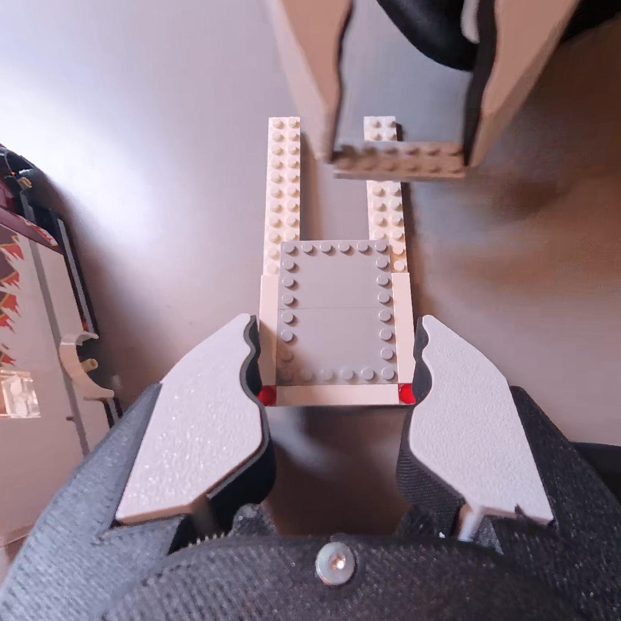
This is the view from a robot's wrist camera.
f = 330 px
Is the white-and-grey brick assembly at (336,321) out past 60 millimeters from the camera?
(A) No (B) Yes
B

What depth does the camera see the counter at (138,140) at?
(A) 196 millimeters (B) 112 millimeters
A

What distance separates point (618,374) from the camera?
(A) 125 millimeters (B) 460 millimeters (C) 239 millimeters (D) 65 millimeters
A

